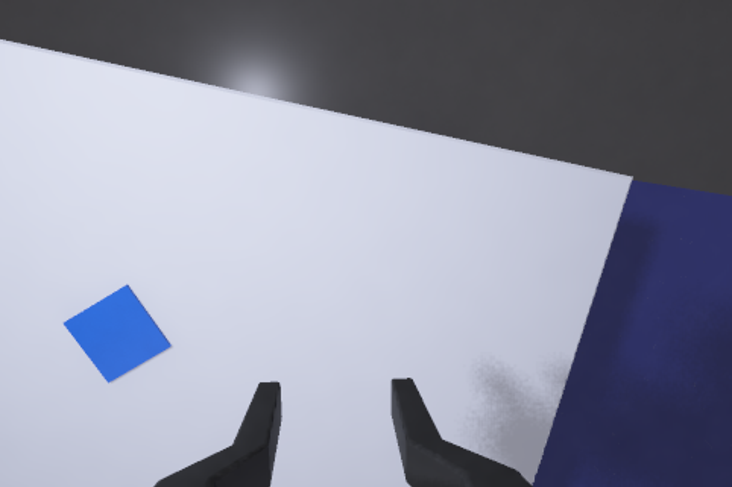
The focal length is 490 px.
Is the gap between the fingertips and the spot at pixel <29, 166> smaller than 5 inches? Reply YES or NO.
NO.

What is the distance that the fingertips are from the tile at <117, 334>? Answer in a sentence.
Measured from the fingertips, the tile at <117, 334> is 8.7 inches away.

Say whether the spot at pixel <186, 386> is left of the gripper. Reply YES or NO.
YES.

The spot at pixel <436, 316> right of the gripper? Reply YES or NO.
YES.

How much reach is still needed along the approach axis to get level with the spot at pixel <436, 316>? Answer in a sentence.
To be level with the spot at pixel <436, 316>, the gripper must still advance 6.9 inches.

